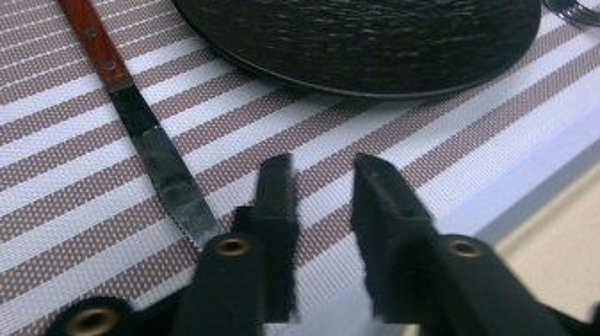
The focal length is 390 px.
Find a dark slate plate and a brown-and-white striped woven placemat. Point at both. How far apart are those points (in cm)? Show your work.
Dark slate plate: at (374, 24), depth ~ 21.2 cm
Brown-and-white striped woven placemat: at (72, 235), depth ~ 14.5 cm
Offset in the image plane ~ 16.6 cm
Depth offset = 21.2 - 14.5 = 6.7 cm
Distance = sqrt(offset in the image plane**2 + depth offset**2) = sqrt(16.6**2 + 6.7**2) = 17.9 cm
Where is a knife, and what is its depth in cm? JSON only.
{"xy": [175, 187], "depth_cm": 15.7}
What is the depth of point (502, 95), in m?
0.201
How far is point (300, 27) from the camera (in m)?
0.204
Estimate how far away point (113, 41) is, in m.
0.203
